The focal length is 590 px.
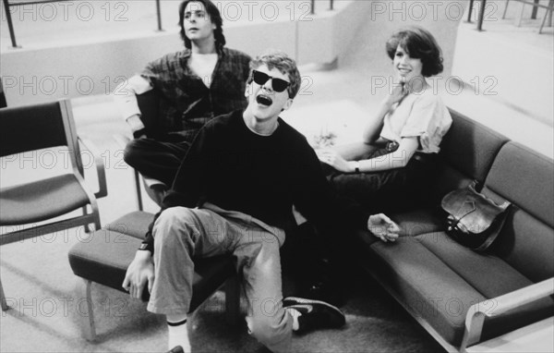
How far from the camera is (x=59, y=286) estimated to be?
2973 millimetres

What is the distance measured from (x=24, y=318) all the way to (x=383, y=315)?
1677 mm

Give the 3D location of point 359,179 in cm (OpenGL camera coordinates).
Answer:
(41, -2, -296)

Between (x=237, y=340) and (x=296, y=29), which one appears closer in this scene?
(x=237, y=340)

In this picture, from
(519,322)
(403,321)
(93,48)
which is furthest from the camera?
(93,48)

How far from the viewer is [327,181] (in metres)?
2.71

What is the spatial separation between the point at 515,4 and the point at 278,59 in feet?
10.9

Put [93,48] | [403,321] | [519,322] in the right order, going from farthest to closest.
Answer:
1. [93,48]
2. [403,321]
3. [519,322]

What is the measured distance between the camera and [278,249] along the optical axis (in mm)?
2564

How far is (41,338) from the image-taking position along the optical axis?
2639mm

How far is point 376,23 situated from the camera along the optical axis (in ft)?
20.7

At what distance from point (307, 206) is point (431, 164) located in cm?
72

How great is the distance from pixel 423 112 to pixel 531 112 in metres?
1.08

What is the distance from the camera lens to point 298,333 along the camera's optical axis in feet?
8.78

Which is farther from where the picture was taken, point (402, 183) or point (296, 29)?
point (296, 29)

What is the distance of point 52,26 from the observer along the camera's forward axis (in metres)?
5.16

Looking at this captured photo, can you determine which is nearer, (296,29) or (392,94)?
(392,94)

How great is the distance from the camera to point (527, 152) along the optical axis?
102 inches

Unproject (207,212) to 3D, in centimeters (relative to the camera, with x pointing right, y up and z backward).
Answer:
(-29, -15, -247)

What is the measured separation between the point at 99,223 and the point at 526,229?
197 cm

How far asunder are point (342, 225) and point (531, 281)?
2.77 feet

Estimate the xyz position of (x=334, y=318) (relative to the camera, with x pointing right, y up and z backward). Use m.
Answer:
(0.26, -0.64, -2.69)

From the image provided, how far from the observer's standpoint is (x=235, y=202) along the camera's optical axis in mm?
2557
